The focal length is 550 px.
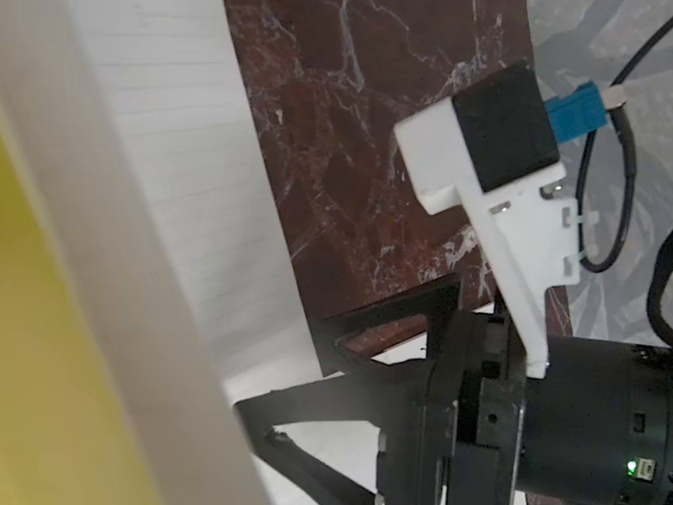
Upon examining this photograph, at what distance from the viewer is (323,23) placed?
0.314 m

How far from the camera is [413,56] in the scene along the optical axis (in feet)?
1.236

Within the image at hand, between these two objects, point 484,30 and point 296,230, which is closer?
point 296,230

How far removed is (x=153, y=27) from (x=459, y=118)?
132 mm

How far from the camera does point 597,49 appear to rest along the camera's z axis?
0.578 meters

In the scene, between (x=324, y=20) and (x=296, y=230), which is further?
(x=324, y=20)

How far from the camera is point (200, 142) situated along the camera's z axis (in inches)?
9.59

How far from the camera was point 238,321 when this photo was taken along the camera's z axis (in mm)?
246

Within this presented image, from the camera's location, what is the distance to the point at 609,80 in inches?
22.59

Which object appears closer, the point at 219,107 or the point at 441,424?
the point at 441,424

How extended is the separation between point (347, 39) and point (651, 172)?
0.392 meters

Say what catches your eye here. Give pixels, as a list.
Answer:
- white page block (179,381)

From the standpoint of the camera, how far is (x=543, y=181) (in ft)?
0.579

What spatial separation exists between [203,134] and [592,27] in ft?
1.591

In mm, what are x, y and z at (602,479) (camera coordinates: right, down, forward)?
(89, 71, 175)

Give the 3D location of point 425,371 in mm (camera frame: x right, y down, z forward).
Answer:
(28, 35, 168)

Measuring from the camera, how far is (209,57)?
0.253m

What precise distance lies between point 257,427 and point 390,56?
0.242 m
